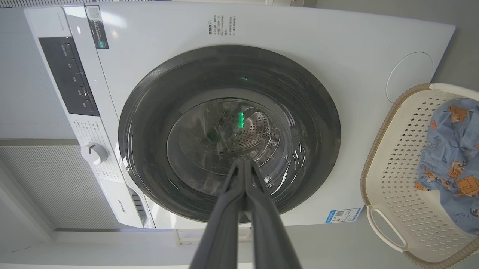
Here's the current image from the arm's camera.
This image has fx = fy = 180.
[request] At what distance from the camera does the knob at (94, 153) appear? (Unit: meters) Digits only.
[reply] 0.397
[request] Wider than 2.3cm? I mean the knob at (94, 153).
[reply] yes
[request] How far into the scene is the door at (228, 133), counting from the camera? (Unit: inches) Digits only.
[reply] 17.7
